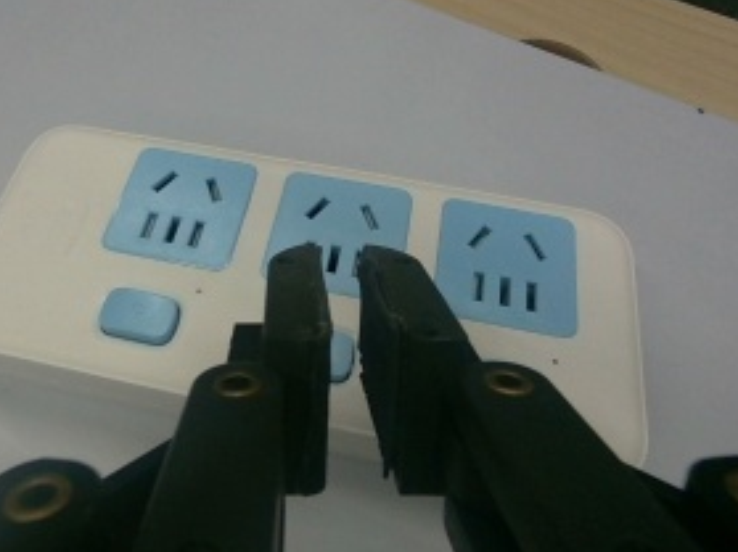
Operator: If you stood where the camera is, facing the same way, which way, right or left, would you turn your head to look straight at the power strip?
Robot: left
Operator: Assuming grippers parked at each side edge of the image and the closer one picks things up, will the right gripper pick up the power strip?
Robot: no
